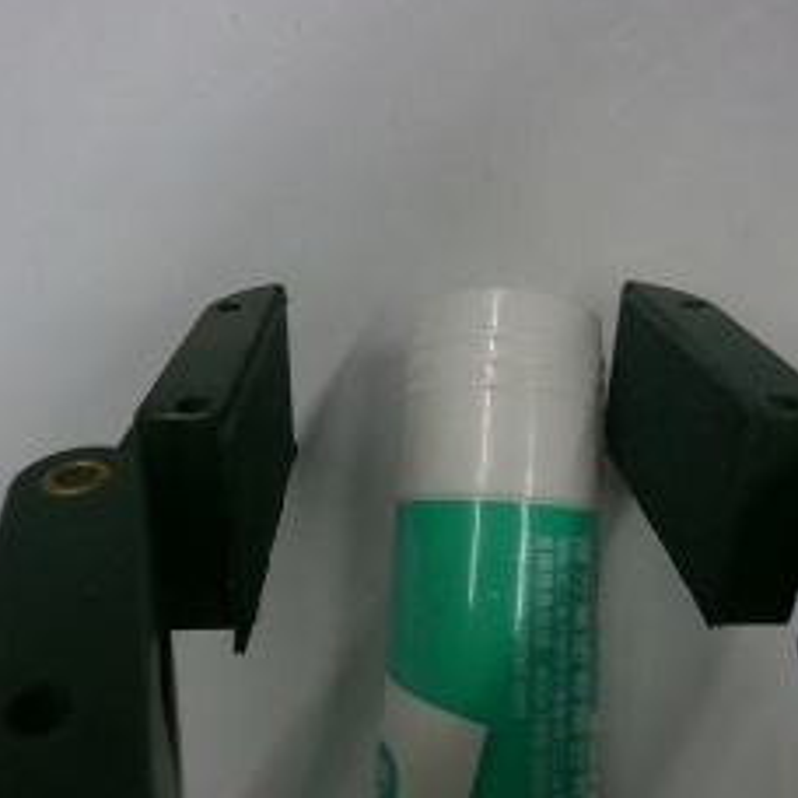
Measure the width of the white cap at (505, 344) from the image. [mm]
24 mm
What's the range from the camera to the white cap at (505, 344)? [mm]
94 mm
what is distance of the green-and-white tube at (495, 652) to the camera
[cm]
8.3 cm
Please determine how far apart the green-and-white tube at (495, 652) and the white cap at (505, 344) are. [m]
0.036 m
